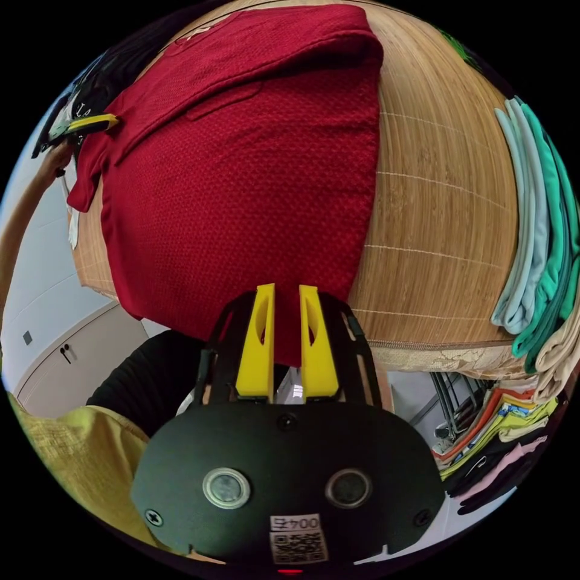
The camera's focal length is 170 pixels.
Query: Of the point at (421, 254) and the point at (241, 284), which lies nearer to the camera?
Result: point at (421, 254)
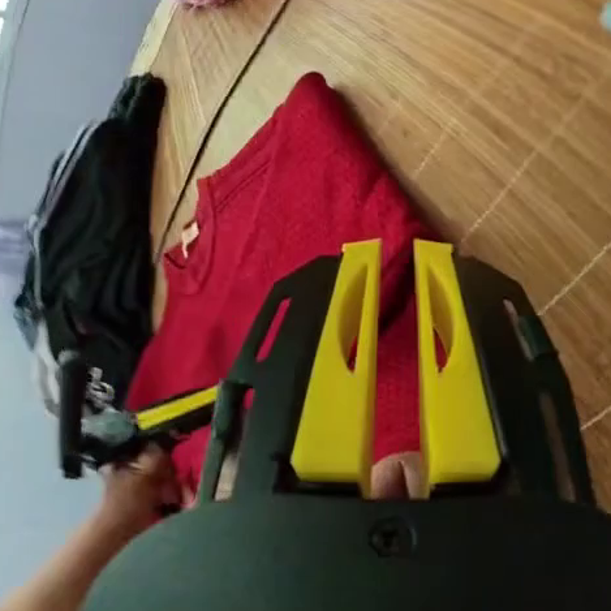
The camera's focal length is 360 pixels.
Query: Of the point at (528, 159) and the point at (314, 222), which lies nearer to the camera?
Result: point at (528, 159)
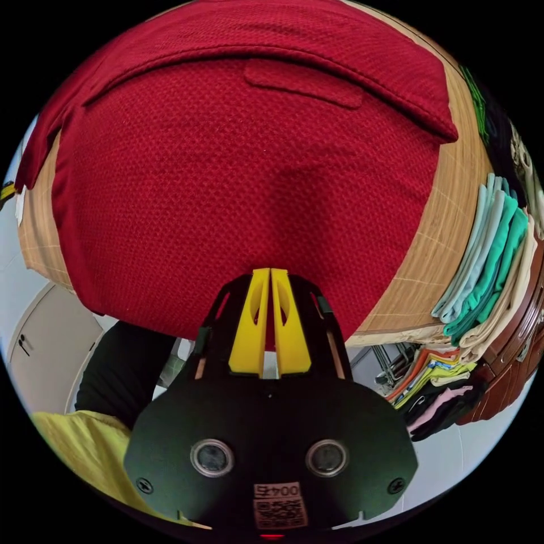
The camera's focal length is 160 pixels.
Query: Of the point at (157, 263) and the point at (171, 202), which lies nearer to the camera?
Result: point at (171, 202)
